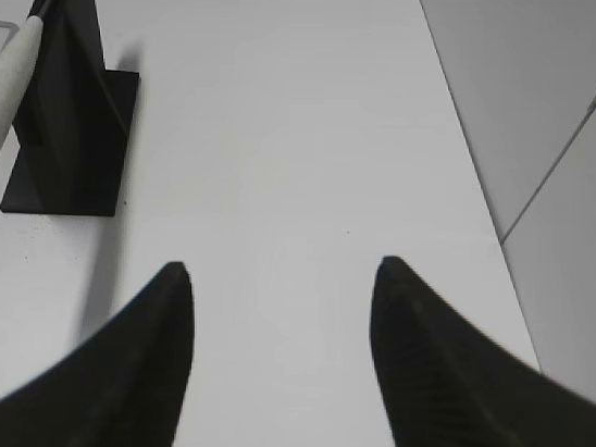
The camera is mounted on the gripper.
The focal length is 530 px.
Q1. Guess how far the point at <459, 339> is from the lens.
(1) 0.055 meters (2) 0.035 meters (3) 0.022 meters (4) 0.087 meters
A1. (4)

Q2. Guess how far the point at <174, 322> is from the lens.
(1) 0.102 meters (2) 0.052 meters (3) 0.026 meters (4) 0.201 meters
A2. (1)

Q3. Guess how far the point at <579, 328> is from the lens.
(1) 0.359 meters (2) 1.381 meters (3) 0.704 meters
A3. (1)

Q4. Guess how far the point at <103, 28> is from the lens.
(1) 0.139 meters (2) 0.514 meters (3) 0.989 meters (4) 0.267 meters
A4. (2)

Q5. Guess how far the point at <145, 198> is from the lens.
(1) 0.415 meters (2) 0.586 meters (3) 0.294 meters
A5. (1)

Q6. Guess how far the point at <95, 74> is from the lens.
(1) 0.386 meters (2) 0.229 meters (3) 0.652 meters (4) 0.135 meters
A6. (1)

